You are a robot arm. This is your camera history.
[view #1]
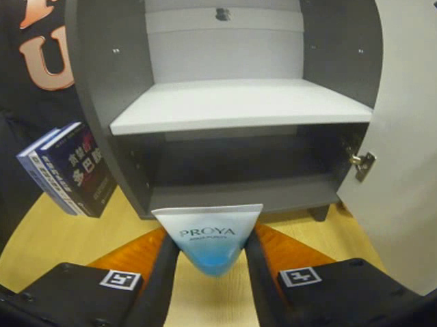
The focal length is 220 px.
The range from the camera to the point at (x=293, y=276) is 78 millimeters.
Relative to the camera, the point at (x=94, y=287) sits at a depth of 64 millimeters.
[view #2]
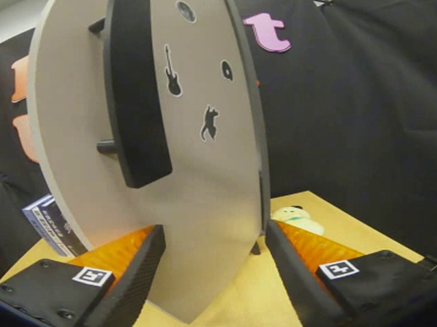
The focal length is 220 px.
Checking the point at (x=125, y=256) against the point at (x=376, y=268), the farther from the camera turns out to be the point at (x=125, y=256).
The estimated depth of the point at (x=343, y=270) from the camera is 73 millimeters.
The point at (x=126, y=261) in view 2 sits 97 millimeters from the camera.
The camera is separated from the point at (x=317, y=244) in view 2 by 108 millimeters.
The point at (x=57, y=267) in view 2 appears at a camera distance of 70 millimeters.
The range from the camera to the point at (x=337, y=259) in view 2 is 89 millimeters.
